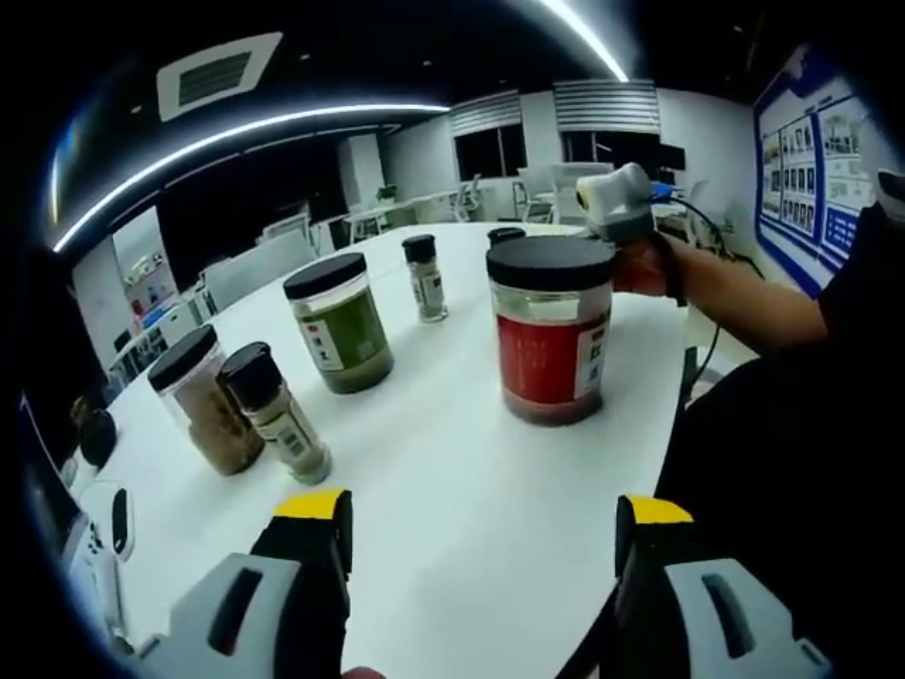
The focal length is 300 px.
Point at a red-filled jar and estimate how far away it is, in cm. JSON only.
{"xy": [552, 334], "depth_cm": 17.0}
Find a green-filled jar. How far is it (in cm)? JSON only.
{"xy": [341, 323], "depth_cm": 23.9}
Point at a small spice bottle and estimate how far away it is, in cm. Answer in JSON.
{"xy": [426, 277], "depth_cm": 34.5}
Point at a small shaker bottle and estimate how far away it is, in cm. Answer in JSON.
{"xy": [276, 415], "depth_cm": 15.7}
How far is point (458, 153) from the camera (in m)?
4.381
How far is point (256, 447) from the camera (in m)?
0.215
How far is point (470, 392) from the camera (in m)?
0.259
